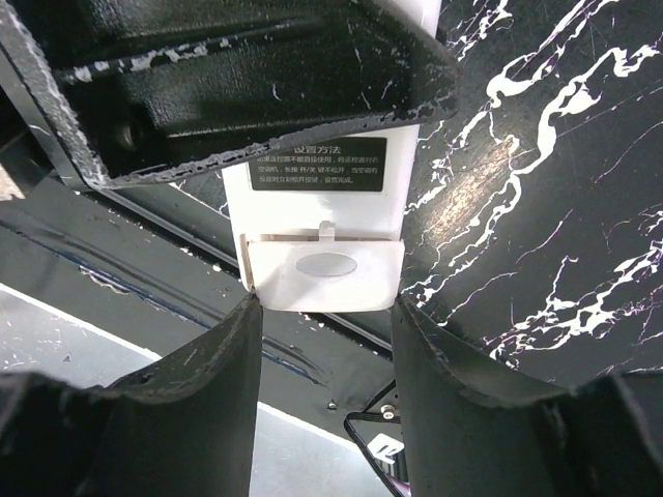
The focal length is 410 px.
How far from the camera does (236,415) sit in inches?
3.74

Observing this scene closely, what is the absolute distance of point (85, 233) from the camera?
310 millimetres

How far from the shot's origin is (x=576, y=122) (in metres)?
0.256

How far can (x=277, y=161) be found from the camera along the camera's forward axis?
0.353ft

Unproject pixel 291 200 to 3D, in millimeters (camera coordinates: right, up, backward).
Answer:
(-13, 15, -117)

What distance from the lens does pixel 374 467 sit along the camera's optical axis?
39.5 cm

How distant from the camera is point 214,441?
78mm

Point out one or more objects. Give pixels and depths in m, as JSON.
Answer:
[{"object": "battery cover", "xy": [323, 271], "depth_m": 0.132}]

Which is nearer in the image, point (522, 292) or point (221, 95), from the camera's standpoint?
point (221, 95)

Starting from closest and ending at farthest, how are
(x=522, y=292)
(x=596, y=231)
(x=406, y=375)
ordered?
(x=406, y=375)
(x=596, y=231)
(x=522, y=292)

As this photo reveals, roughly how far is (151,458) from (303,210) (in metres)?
0.077

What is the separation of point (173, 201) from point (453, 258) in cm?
21.5

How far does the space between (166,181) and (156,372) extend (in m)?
0.039

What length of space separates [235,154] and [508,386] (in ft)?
0.226

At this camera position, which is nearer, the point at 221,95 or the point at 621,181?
the point at 221,95

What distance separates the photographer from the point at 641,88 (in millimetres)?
244

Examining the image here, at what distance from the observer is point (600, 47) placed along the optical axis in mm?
234

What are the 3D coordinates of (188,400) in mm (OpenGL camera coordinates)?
(-23, -23, -64)
